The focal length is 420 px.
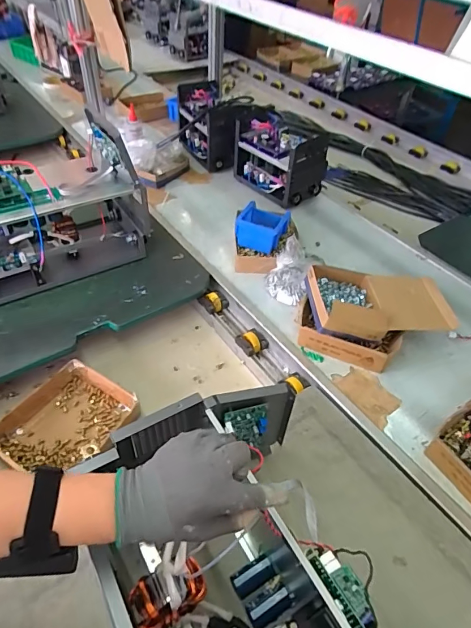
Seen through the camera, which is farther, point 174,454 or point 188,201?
point 188,201

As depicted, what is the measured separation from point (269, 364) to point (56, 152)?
4.014ft

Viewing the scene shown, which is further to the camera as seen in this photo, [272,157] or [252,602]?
[272,157]

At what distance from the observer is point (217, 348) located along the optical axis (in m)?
0.96

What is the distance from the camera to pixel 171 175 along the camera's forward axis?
4.383 ft

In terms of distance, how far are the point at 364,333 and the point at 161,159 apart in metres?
0.85

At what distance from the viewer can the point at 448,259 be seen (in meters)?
1.12

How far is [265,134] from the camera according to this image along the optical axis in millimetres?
1241

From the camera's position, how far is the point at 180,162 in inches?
52.78

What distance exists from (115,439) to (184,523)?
0.18 m

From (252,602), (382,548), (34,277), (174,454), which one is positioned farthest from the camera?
(34,277)

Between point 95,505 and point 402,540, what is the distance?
48.3 centimetres

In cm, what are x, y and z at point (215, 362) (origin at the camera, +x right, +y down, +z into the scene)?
(-4.4, 10.8, 93.5)

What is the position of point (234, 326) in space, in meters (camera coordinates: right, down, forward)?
(-0.002, 0.030, 0.995)

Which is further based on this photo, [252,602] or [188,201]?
[188,201]

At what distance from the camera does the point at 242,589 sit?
52.6cm

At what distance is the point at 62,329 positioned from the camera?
858mm

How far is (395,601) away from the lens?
57.4cm

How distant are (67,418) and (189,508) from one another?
563 millimetres

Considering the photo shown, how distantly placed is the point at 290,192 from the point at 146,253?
465 mm

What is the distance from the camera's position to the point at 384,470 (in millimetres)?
699

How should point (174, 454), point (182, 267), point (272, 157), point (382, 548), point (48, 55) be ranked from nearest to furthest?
point (174, 454), point (382, 548), point (182, 267), point (272, 157), point (48, 55)

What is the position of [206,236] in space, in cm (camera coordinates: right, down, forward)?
(-8.3, -22.5, 121.5)
